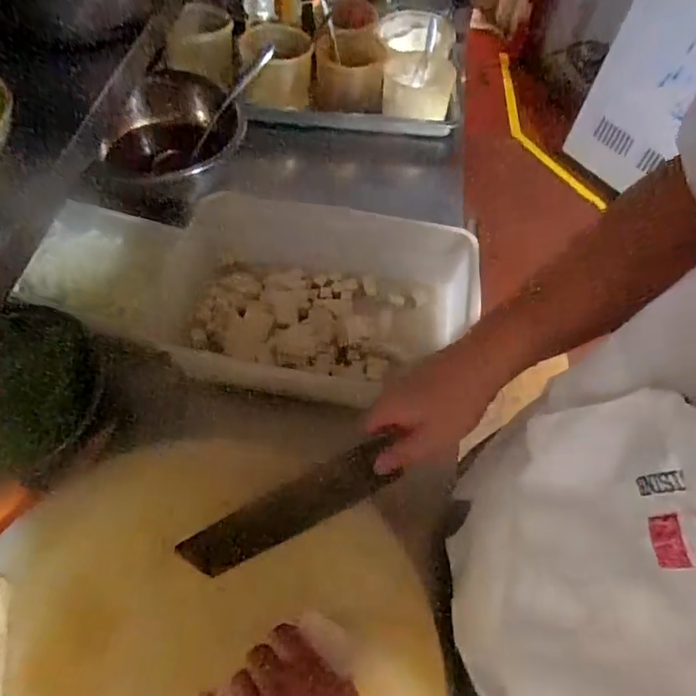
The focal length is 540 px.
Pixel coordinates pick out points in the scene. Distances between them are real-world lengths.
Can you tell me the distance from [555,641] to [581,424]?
122 millimetres

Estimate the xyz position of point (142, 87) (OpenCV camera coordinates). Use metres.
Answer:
(-0.357, -0.453, 0.932)

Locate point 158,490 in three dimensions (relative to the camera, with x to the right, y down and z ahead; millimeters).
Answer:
(-211, 159, 599)

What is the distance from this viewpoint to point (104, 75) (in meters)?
0.918

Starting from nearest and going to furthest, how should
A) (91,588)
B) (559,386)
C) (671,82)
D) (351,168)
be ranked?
(559,386) < (91,588) < (351,168) < (671,82)

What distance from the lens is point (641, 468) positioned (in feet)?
0.885

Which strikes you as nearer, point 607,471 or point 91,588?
point 607,471

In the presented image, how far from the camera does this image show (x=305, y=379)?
0.695m

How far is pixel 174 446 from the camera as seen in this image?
24.65 inches

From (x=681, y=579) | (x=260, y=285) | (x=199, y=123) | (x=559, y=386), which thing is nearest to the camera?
(x=681, y=579)

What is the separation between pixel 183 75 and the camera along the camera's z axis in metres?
0.912

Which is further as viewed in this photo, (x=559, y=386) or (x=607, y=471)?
(x=559, y=386)

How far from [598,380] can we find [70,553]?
0.516 metres

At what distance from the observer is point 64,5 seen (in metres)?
0.824

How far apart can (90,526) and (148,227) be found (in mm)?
423

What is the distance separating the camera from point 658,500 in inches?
9.94

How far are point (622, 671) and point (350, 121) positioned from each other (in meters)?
0.952

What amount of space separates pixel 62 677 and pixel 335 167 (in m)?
0.933

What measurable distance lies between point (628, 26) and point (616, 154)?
0.535 m

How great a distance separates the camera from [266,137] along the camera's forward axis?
102.7cm

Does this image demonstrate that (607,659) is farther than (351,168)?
No

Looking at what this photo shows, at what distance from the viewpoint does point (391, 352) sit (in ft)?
2.388

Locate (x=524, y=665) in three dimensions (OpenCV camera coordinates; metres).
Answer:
(0.098, 0.176, 0.296)
